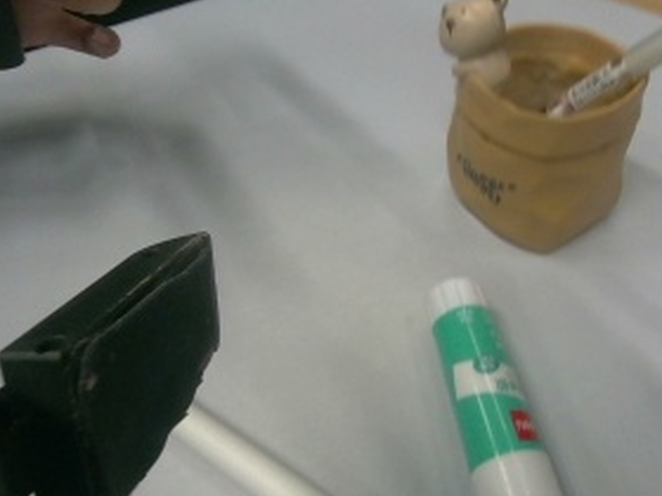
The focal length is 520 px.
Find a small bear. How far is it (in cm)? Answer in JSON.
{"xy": [471, 20], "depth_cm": 19.9}
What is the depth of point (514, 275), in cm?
23.4
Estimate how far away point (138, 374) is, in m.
0.065
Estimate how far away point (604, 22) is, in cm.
39.3
